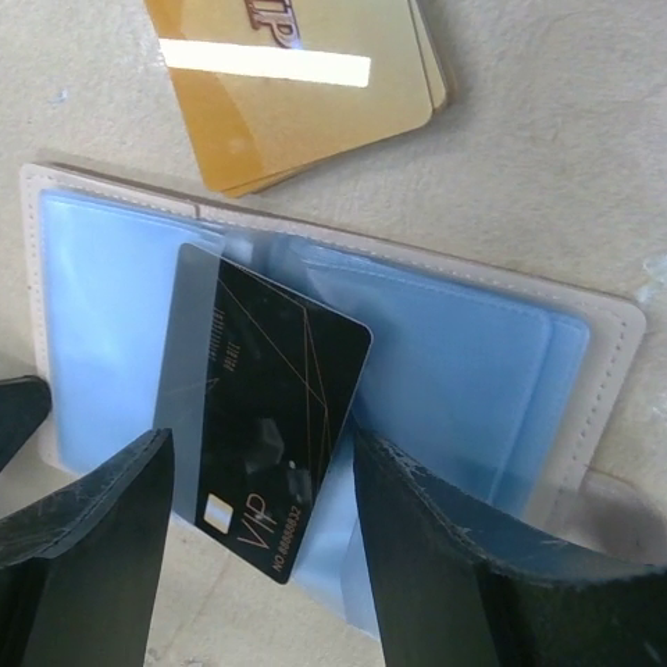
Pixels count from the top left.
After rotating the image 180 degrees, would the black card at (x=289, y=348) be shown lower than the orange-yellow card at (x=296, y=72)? No
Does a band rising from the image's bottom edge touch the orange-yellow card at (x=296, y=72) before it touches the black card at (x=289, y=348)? No
